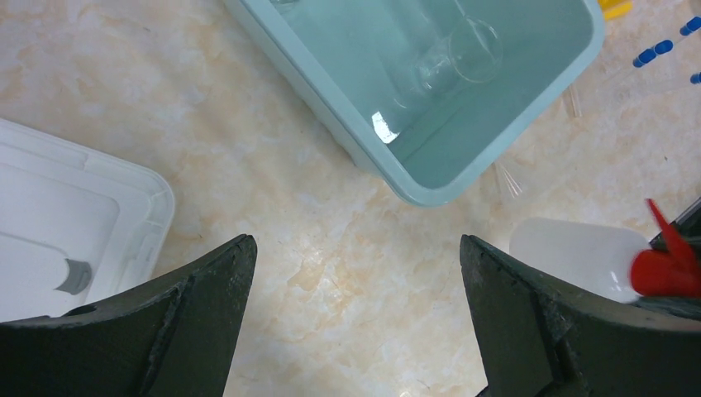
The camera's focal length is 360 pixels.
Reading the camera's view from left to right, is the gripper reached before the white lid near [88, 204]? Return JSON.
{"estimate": "no"}

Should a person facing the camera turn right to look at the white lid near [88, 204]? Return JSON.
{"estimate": "yes"}

